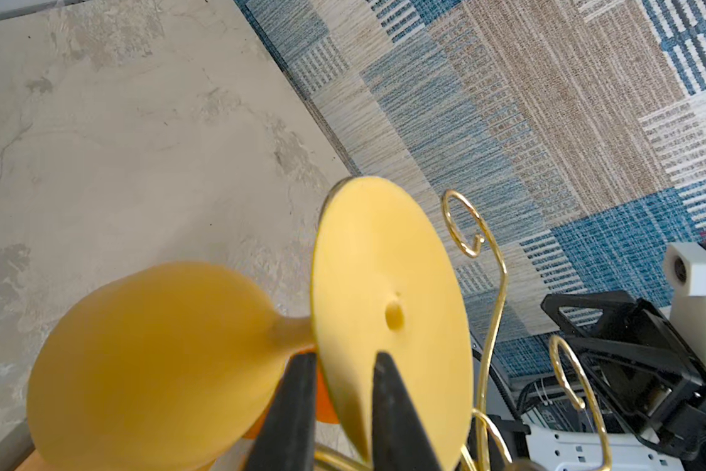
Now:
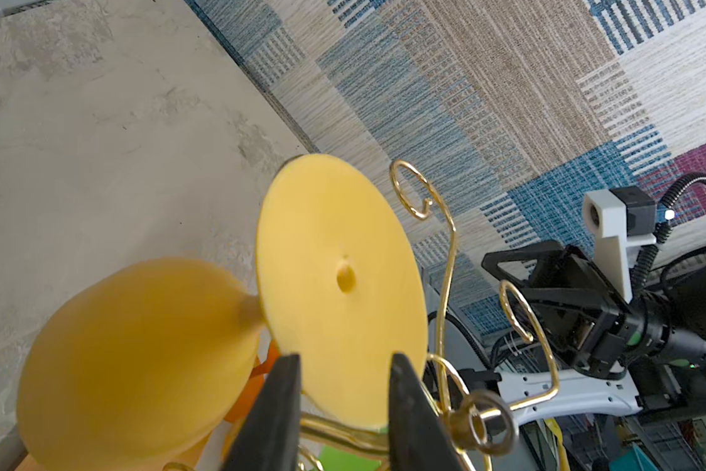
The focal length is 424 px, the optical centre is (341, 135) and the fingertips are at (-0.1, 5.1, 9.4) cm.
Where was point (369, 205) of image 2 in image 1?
[422, 238]
